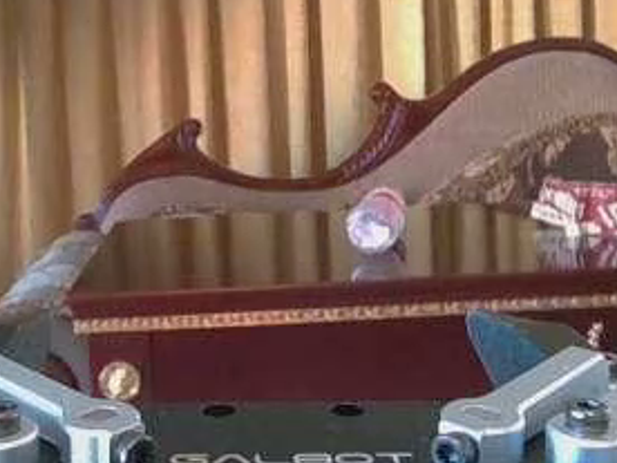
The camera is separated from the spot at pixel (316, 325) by 39 inches.
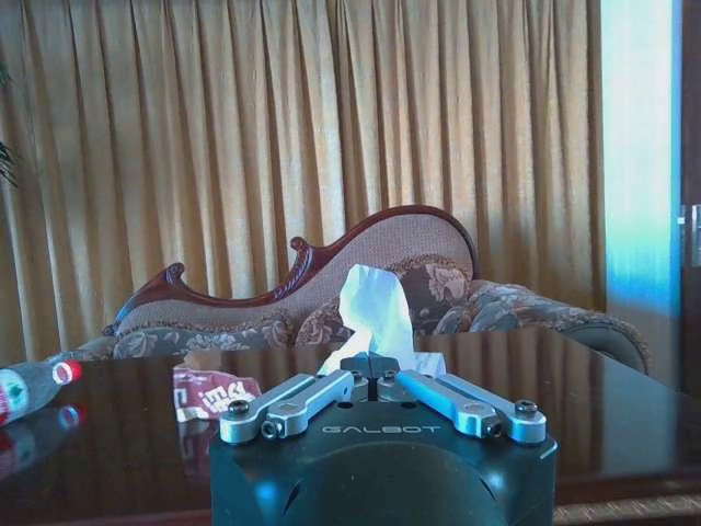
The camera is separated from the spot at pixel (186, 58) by 92 inches.
